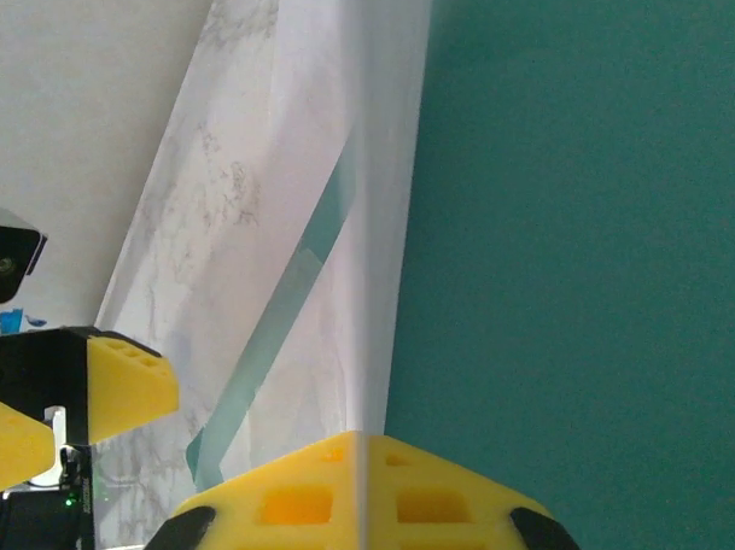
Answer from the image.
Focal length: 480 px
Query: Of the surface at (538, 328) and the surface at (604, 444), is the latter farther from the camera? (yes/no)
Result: No.
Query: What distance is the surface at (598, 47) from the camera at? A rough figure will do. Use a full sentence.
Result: Relative to the camera, the surface at (598, 47) sits at a depth of 146 mm.
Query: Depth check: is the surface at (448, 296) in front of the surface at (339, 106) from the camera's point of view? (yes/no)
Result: Yes.
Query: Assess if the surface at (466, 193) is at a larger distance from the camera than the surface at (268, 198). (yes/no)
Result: No.
